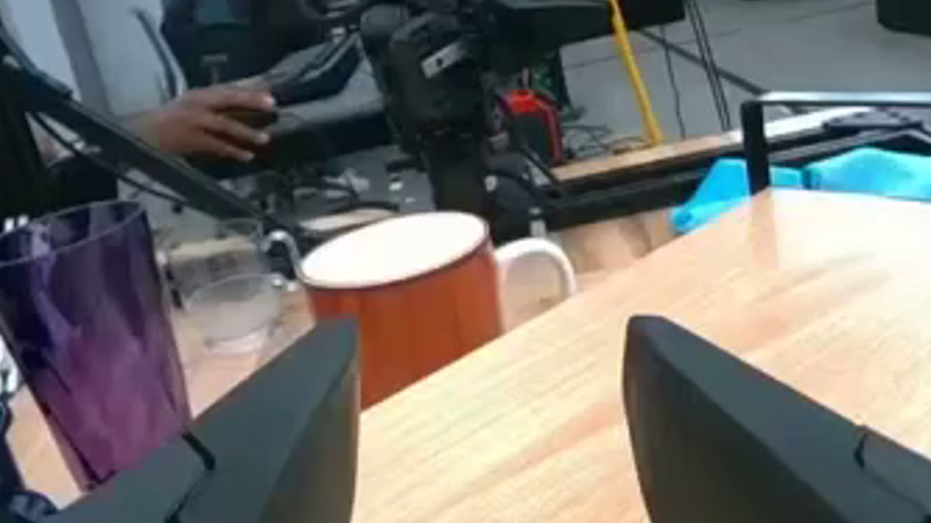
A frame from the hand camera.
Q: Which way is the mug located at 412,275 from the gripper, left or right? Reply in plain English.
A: Confirmed: left.
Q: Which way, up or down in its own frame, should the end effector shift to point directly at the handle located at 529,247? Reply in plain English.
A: It's down in the gripper's frame.
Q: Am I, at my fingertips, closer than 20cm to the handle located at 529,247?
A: Nope.
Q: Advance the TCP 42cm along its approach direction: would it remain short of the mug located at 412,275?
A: Nope.
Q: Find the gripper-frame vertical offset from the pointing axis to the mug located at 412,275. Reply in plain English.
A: Move 11.6cm down.
